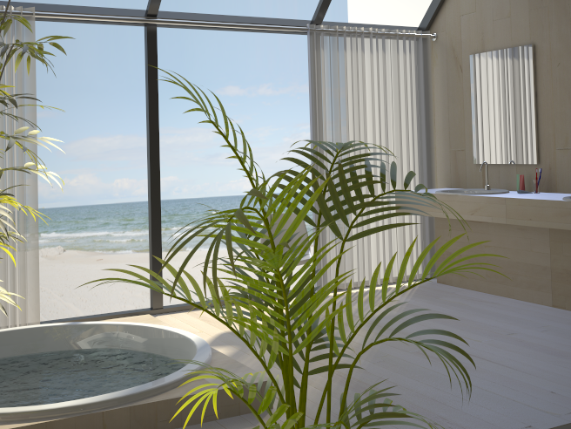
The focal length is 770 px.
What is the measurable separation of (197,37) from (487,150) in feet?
35.8

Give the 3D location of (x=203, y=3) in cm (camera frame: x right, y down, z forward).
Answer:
(-173, -442, 1583)

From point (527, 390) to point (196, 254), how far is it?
42.2ft

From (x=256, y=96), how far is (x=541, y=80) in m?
11.1

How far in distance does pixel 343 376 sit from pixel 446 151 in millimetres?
3025

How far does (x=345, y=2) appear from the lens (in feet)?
53.9

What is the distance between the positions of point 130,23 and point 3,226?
131 inches

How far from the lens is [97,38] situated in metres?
15.2

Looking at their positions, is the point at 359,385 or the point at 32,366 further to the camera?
the point at 32,366

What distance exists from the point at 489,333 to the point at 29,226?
295cm

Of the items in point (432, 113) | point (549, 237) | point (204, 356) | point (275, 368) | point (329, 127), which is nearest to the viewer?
point (204, 356)

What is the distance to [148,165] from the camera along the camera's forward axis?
546 cm

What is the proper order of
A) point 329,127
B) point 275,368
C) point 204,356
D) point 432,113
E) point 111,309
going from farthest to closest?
point 111,309 > point 432,113 > point 329,127 > point 275,368 > point 204,356

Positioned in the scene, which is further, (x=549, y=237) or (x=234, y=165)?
(x=234, y=165)

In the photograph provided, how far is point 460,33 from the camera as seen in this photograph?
6.20m

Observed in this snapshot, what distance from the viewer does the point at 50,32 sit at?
14878 mm

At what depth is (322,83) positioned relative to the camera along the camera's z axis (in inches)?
234

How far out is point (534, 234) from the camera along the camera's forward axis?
553 centimetres

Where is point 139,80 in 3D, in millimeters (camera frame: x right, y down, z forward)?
(-3000, -2737, 15589)

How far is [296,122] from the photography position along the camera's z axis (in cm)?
1646

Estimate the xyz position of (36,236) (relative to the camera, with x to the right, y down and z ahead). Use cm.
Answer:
(-160, 14, 496)

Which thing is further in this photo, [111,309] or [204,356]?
[111,309]

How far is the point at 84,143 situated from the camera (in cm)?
1531
